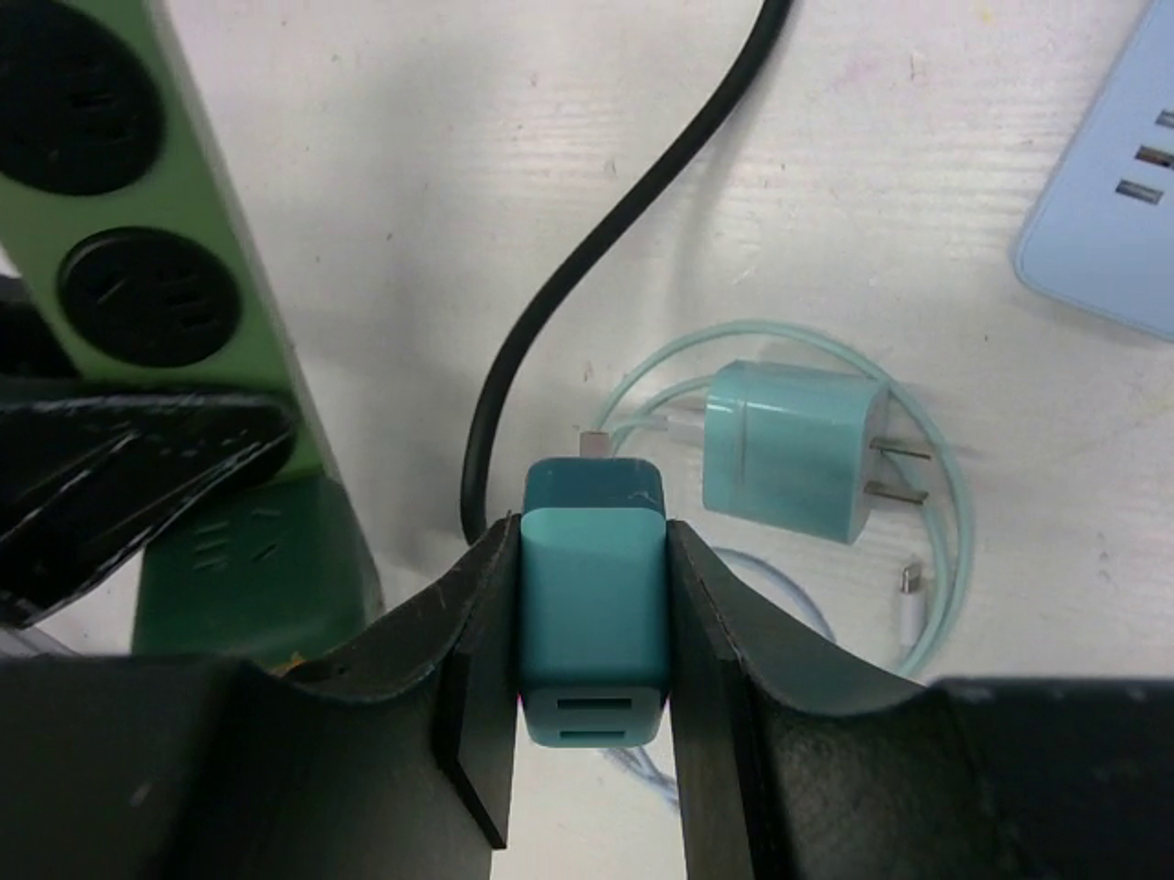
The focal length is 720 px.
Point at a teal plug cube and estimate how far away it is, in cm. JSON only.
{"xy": [593, 521], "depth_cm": 13.2}
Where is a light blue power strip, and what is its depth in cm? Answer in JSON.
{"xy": [1094, 248], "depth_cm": 14.3}
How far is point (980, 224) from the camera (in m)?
0.177
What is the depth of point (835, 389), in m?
0.182
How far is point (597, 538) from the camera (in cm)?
13.1
